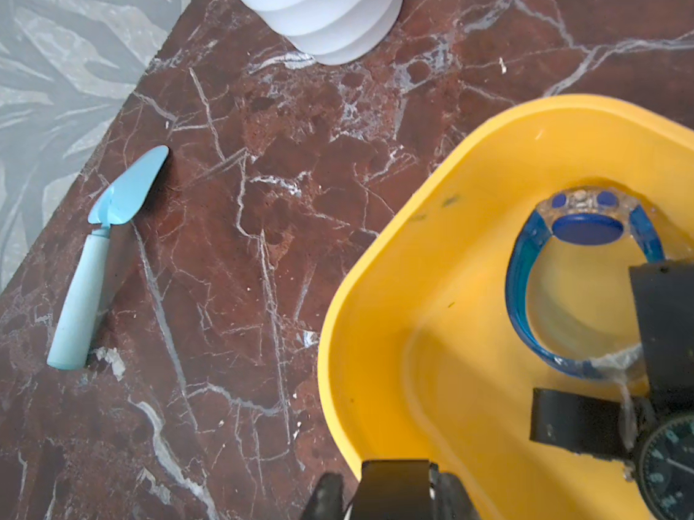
need distance the spot at pixel (193, 398) to the blue watch at (578, 271)
Roughly is fine. Tell me briefly.
Roughly 255 millimeters.
Which of the spot at pixel (193, 398) and the blue watch at (578, 271) is the camera farther from? Tell me briefly.
That's the spot at pixel (193, 398).
Checking: how far is the spot at pixel (261, 301) from my camera right now? Roughly is fine. Tell me briefly.
It's about 294 millimeters away.
